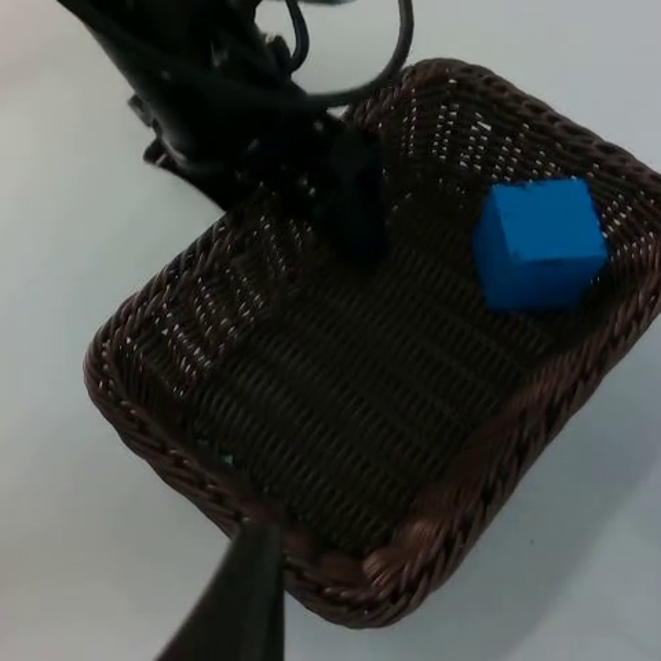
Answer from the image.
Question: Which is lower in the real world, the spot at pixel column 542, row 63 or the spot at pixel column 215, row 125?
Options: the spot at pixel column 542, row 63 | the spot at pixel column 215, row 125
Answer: the spot at pixel column 542, row 63

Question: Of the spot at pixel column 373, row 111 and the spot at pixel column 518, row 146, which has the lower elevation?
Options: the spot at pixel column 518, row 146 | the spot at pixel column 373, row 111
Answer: the spot at pixel column 518, row 146

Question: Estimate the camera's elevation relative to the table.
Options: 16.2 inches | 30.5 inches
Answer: 16.2 inches

